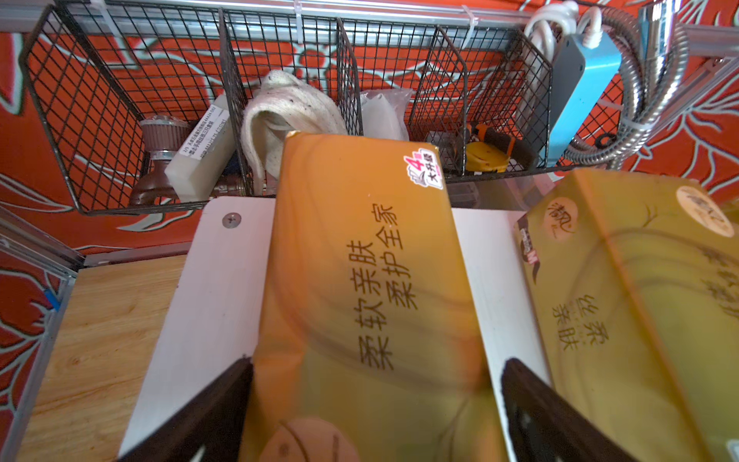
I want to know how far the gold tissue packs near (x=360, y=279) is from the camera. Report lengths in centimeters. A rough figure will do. 9
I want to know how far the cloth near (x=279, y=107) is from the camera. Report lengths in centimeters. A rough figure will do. 19
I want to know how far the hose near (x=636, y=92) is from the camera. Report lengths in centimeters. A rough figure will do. 24
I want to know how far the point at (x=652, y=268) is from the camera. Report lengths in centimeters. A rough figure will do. 12
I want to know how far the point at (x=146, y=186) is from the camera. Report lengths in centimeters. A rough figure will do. 24
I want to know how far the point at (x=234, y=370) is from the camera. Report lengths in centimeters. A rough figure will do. 8
